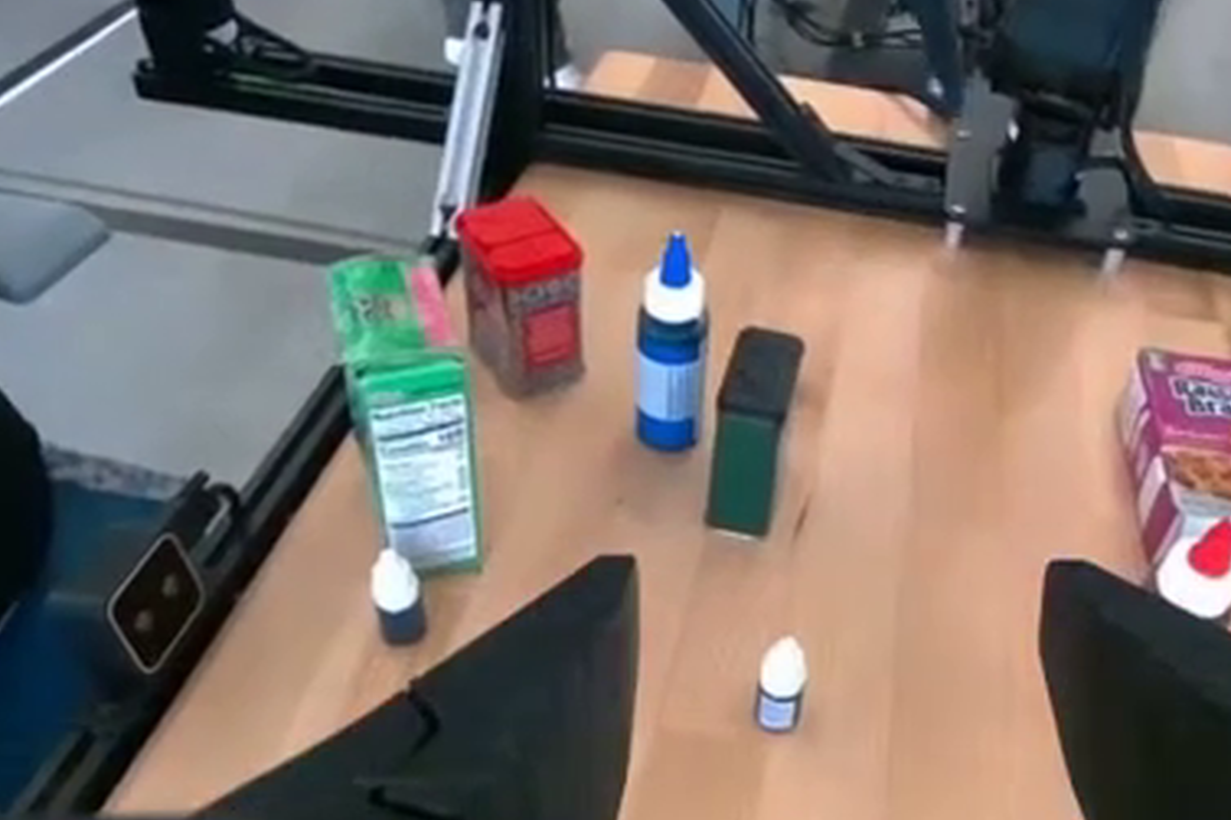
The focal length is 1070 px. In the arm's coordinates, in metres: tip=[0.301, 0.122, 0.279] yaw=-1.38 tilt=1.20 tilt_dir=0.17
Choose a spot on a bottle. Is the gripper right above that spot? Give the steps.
Bottle: pixel (674, 295)
Spot straight below the gripper: below the image
Offset right in the image ~ -0.037 m
Offset up in the image ~ 0.334 m
Image right, in the arm's axes = (cos(yaw), sin(yaw)) = (cos(-1.38), sin(-1.38)) = (0.190, -0.982)
Image up, in the arm's axes = (-sin(yaw), cos(yaw)) = (0.982, 0.190)
Move = offset right * image right + offset up * image up = -0.037 * (0.190, -0.982) + 0.334 * (0.982, 0.190) = (0.321, 0.100) m
Target = tip + move = (0.301, 0.122) + (0.321, 0.100) = (0.622, 0.222) m
Length of the move = sqrt(0.321**2 + 0.100**2) = 0.336 m
Lined up (within 0.02 m)? 0.336 >= 0.02, so no
